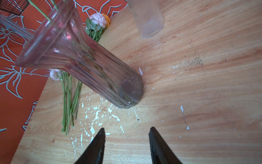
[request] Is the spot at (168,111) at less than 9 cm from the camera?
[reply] No
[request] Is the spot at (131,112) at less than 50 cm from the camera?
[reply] Yes
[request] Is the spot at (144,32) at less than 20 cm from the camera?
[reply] No
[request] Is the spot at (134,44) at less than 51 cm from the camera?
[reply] Yes
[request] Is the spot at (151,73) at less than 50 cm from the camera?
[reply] Yes
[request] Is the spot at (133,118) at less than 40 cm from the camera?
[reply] Yes
